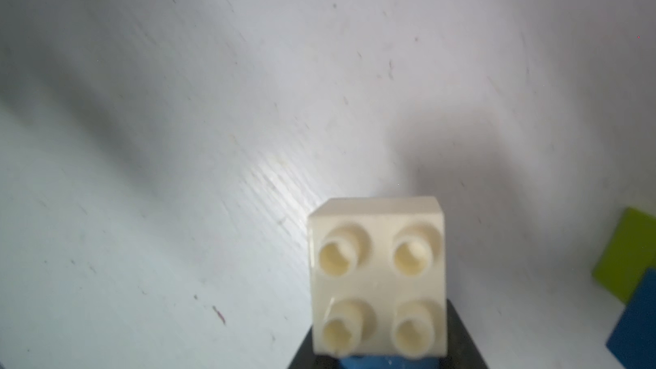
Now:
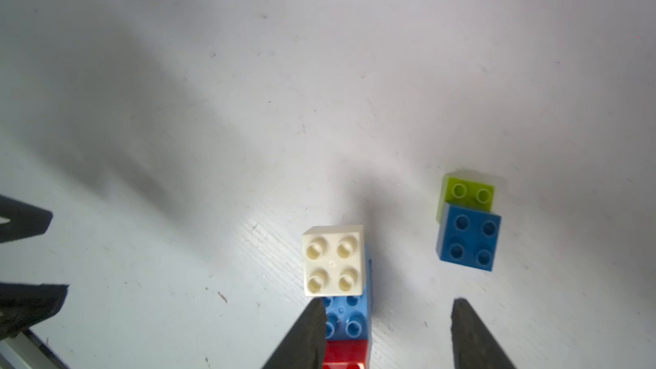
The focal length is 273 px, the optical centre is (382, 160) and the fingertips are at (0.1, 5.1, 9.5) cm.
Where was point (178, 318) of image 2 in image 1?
[150, 329]
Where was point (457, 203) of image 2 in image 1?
out of view
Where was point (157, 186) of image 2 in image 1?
[119, 123]
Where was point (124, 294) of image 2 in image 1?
[69, 278]
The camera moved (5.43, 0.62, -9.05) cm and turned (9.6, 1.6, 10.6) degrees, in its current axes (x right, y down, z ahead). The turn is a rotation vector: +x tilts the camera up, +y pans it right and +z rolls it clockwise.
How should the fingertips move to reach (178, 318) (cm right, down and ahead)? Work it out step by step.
Match in image 1: (150, 329)
Lens distortion: small
Corrected for the turn = (150, 329) rotated by (-9.6, -1.6, -10.6) degrees = (146, 457)
Parallax in y = 457 − 318 = 139 px
Pixels from centre = 457 − 160 = 297 px
Depth = (focal length × move down − pixels from centre × move ahead) / parallax = (273 × 0.62 − 297 × (-9.05)) / 139 = (169.26 − (-2687.85)) / 139 = 2857.11 / 139 = 20.6 cm
Right of the camera ≈ -15.4 cm
Down from the camera ≈ 11.2 cm
From the fingertips = (right, down, depth) − fingertips = (-15.4, 11.2, 20.6) − (0.1, 5.1, 9.5) = (-15.5, 6.1, 11.1) cm
Is that point where the fingertips would close? no
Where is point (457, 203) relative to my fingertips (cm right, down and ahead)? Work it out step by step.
Match in image 1: out of view, so can't triangulate
Depth ≈ 18.2 cm
Right of the camera ≈ 5.0 cm
Down from the camera ≈ 2.7 cm
From the fingertips = (right, down, depth) − fingertips = (5.0, 2.7, 18.2) − (0.1, 5.1, 9.5) = (4.9, -2.4, 8.7) cm
Is that point where the fingertips would close? no
